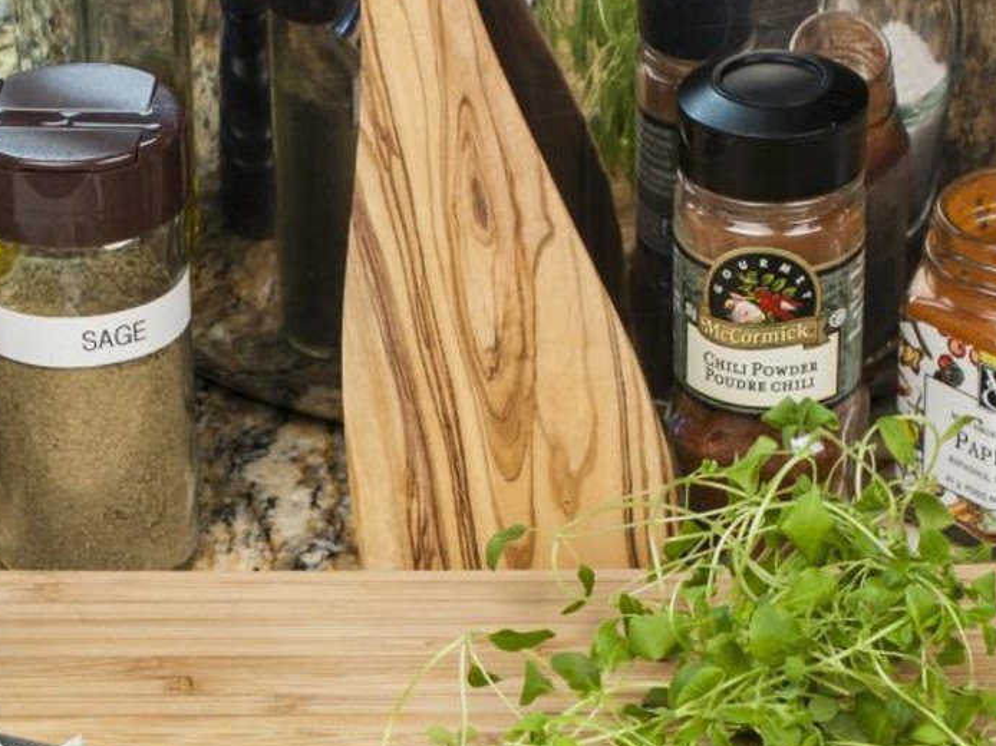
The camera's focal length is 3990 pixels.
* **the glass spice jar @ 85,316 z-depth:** 91.8 cm
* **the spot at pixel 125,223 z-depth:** 89.7 cm
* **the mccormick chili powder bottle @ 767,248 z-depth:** 89.9 cm
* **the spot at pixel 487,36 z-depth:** 92.1 cm
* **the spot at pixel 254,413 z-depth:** 103.5 cm
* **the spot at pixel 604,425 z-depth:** 95.3 cm
